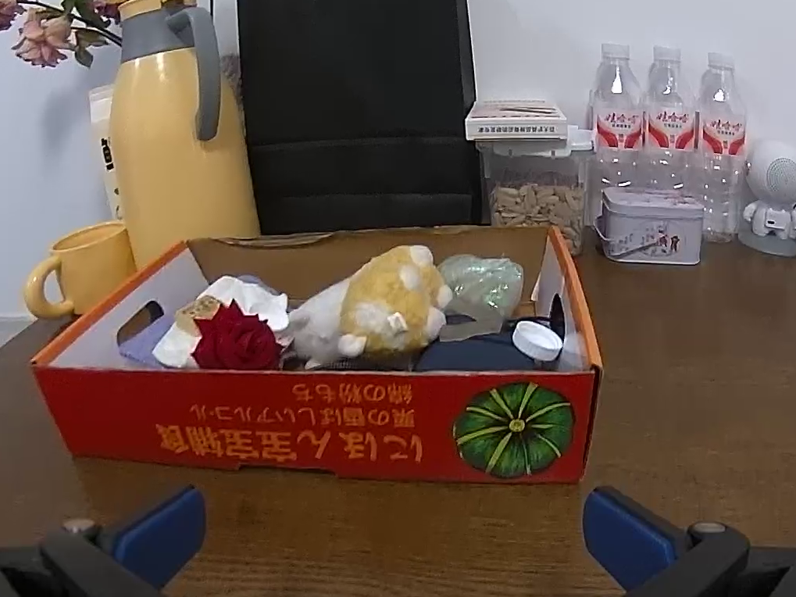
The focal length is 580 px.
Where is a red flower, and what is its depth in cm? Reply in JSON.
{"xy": [237, 341], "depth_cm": 33.0}
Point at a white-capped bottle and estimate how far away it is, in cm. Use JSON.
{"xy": [722, 115], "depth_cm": 54.3}
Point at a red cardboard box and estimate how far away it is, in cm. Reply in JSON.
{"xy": [393, 425], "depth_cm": 28.8}
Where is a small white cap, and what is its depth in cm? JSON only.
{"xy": [536, 341], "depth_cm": 33.6}
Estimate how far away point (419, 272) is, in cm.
34.5
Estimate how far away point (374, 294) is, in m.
0.334
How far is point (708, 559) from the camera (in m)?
0.075
